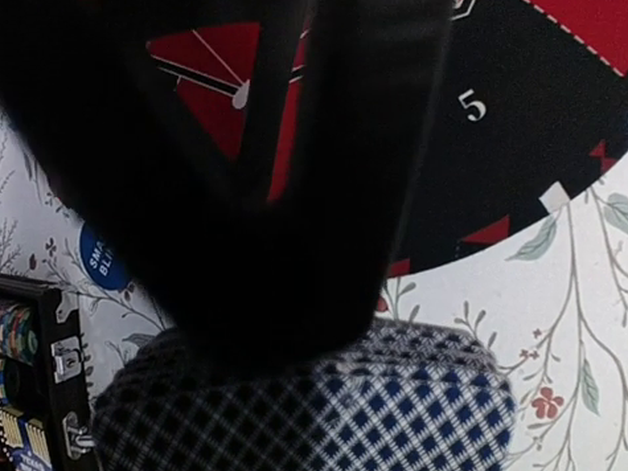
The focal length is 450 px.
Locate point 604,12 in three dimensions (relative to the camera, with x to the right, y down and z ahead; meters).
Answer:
(0.134, -0.104, 0.162)

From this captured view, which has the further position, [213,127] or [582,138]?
[213,127]

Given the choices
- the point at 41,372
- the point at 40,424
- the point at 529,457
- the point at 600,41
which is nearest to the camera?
the point at 600,41

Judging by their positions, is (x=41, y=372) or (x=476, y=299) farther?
(x=41, y=372)

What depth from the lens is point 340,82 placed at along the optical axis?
33 millimetres

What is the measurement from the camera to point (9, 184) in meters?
0.290

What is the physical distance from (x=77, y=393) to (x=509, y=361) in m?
0.266

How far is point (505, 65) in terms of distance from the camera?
0.590 ft

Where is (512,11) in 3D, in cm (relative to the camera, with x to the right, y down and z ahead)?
(9.0, -10.3, 17.6)

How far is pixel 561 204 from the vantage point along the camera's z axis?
0.176 m

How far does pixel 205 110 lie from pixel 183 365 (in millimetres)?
192

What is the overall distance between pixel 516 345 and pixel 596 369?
0.141ft

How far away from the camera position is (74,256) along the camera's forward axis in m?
0.269

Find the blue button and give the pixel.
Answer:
[101,256]

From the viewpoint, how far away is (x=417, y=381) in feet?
0.182

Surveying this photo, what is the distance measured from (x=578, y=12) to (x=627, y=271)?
0.394ft

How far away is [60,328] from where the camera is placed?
251 mm

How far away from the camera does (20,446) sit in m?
0.271
